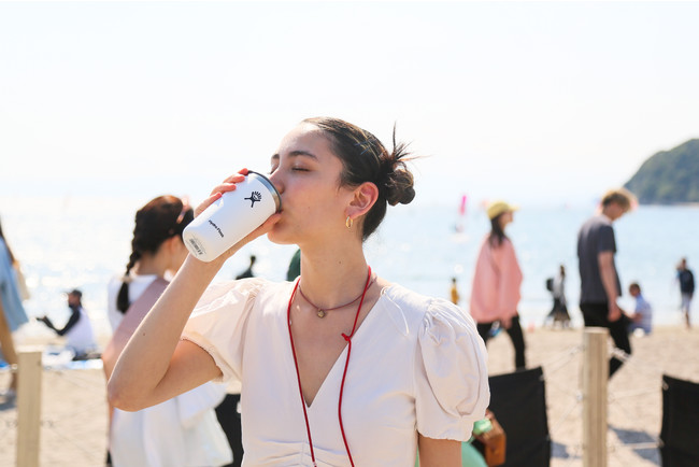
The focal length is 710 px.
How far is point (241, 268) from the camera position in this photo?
50.8m

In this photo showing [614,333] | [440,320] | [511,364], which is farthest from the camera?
[511,364]

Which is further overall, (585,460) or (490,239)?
(490,239)

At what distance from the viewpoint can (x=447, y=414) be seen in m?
1.75

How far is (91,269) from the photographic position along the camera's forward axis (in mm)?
53938

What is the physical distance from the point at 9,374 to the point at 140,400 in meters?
9.53

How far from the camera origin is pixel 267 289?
2.10 metres

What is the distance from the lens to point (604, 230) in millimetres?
6969

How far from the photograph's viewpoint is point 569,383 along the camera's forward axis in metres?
9.53

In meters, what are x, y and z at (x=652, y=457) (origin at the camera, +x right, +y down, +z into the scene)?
(2.69, 1.99, 6.34)

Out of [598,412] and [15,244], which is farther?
[15,244]

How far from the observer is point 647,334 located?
1566cm

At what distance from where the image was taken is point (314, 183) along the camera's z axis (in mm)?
1841

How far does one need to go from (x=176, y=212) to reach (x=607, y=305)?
4933mm

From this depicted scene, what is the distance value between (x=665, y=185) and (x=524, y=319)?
22559 millimetres

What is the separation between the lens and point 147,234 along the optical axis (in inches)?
143

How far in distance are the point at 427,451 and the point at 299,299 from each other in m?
0.55

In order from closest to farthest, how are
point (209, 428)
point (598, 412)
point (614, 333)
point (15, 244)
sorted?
point (209, 428), point (598, 412), point (614, 333), point (15, 244)

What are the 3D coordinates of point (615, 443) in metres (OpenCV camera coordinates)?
(2.50, 1.97, 6.69)

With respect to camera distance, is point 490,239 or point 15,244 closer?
point 490,239

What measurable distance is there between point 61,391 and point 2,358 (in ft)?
11.4

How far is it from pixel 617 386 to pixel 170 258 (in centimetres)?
726

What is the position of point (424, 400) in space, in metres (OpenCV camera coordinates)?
(0.18, 0.41, 1.76)
